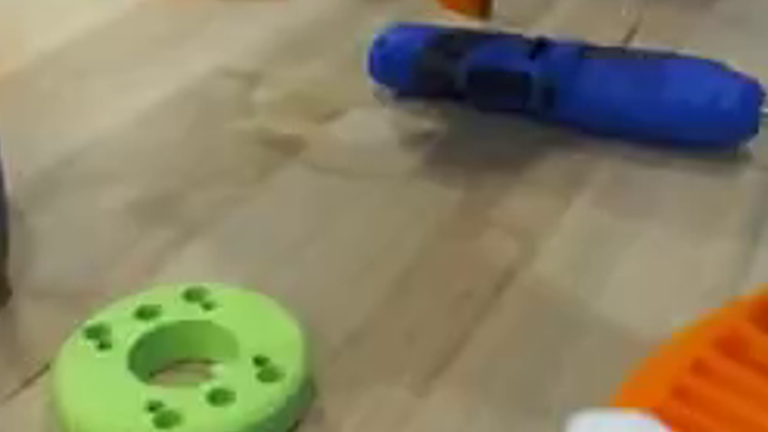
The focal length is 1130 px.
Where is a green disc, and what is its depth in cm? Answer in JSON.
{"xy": [206, 334], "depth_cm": 41.8}
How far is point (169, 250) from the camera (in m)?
0.487
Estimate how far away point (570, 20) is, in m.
0.708
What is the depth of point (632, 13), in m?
0.717
